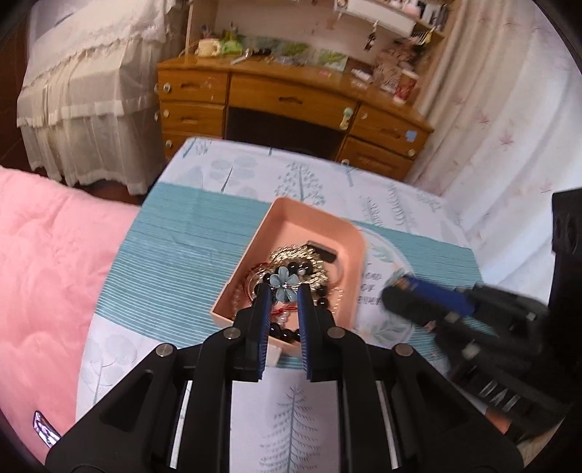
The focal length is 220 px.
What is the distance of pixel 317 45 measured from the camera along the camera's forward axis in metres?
0.93

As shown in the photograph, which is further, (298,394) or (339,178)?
(339,178)

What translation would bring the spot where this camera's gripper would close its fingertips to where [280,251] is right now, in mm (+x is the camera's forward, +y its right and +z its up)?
(132, -5, 9)

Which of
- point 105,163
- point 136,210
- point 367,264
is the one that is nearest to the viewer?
point 367,264

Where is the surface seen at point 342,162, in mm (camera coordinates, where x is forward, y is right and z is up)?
(915, 247, 288)

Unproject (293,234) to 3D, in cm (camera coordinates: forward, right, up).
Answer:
(31.3, 1.0, -0.8)

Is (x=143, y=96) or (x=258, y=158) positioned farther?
(x=143, y=96)

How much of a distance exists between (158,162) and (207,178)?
3.091 ft

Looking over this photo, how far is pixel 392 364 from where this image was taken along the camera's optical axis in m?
0.06

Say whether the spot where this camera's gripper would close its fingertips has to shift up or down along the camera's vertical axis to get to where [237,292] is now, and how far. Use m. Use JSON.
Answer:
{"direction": "down", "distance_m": 0.036}

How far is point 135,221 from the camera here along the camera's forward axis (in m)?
0.27

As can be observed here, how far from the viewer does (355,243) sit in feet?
0.94

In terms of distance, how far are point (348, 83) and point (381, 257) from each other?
0.83 metres

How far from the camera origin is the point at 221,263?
26.5cm

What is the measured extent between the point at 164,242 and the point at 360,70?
4.330 ft

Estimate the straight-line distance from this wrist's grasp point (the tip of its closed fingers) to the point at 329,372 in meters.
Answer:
0.07

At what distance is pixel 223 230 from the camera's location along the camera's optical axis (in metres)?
0.29

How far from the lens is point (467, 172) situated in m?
0.52

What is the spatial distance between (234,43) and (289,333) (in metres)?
1.28

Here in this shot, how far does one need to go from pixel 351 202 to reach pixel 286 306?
9.11 inches

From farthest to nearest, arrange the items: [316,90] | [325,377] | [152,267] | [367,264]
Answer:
[316,90], [367,264], [152,267], [325,377]

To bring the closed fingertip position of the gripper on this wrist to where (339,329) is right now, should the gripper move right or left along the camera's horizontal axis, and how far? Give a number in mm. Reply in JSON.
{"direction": "right", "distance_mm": 21}

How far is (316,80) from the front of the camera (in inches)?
27.22

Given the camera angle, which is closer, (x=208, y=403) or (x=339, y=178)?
(x=208, y=403)

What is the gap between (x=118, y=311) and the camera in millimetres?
193

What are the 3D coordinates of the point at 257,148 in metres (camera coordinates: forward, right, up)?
(0.431, -0.056, 0.163)

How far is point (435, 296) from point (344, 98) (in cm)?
80.5
